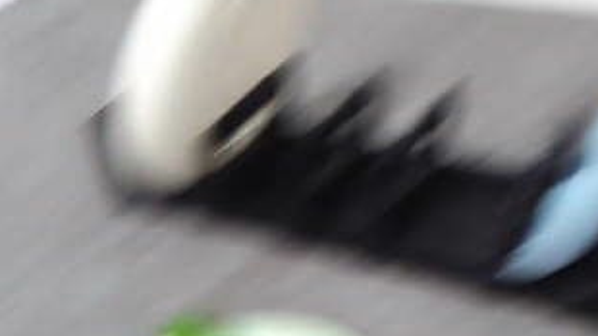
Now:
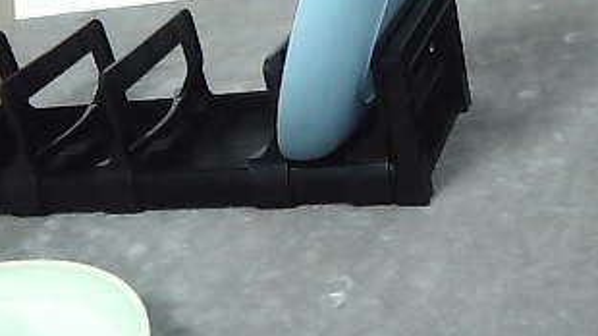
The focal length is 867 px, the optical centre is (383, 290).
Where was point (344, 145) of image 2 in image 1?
[565, 262]
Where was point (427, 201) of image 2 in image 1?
out of view
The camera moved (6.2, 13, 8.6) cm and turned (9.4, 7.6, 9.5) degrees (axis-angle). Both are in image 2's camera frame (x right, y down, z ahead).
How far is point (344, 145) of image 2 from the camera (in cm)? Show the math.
In image 1: (565, 262)
Lens distortion: small
Without the rotation = (565, 262) rotated by (-9.4, -7.6, -9.5) degrees = (453, 384)
Parallax in y = 384 - 145 = 239 px
Pixels from centre = 384 - 290 = 94 px
Depth = (focal length * move down - pixels from centre * move ahead) / parallax = (867 * 13 - 94 * 8.6) / 239 = (11271 - 808.4) / 239 = 10462.6 / 239 = 43.8 cm
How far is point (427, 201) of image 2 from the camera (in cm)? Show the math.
In image 1: out of view, so can't triangulate
Estimated depth ≈ 43.3 cm
